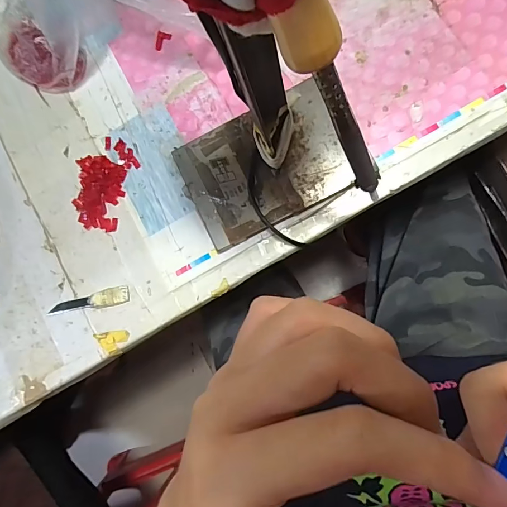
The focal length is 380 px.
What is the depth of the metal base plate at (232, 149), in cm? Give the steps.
Edge pixels: (190, 199), (334, 128)
Actual span ~ 13.7 cm
Span in the image = sqrt((334 - 190)**2 + (199 - 128)**2) = 161 px
Depth = focal length * actual span / span in the image = 380 * 13.7 / 161 = 32.3 cm
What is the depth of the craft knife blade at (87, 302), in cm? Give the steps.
Edge pixels: (48, 312), (129, 296)
Actual span ~ 7.5 cm
Span in the image = sqrt((129 - 48)**2 + (312 - 296)**2) = 83 px
Depth = focal length * actual span / span in the image = 380 * 7.5 / 83 = 34.3 cm
